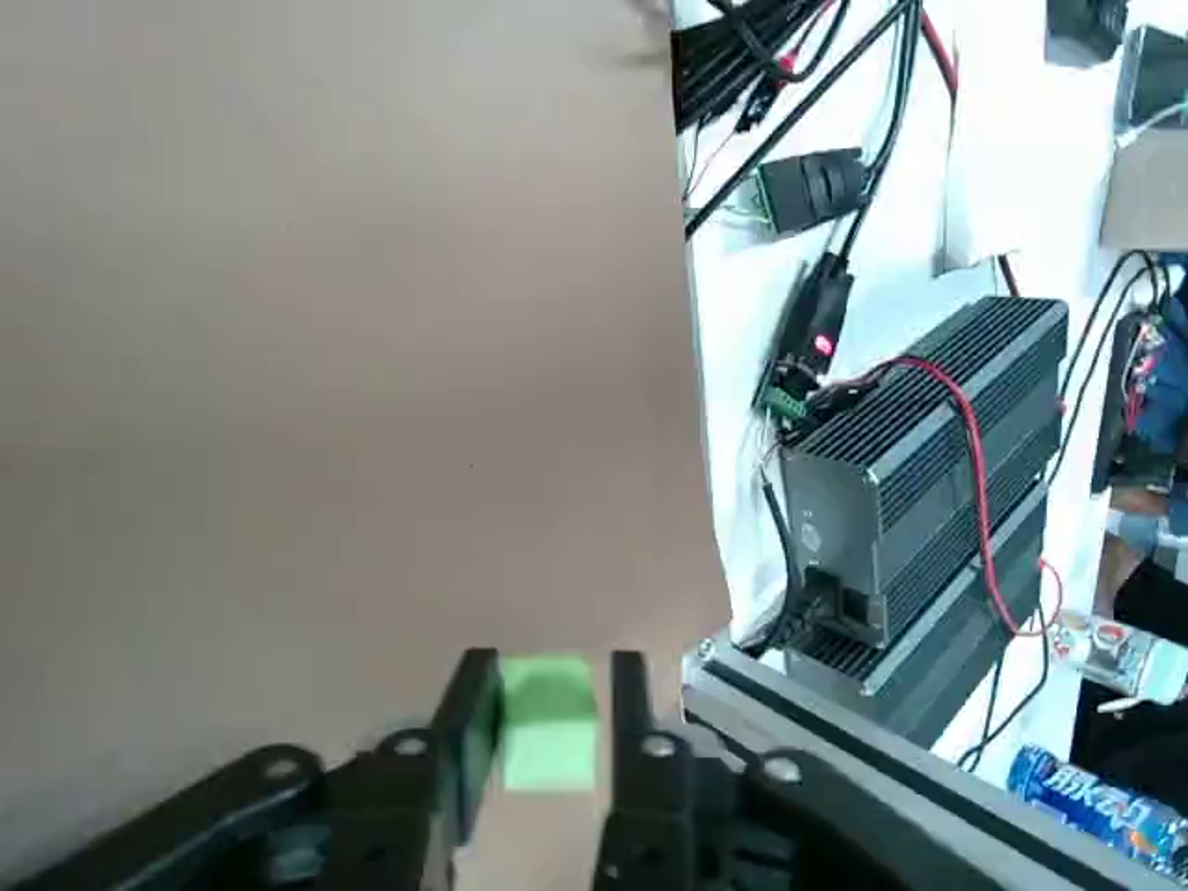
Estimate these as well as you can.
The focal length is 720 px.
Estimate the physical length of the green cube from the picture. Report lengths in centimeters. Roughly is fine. About 3 centimetres
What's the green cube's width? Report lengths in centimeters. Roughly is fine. About 2 centimetres
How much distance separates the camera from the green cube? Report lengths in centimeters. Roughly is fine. About 14 centimetres
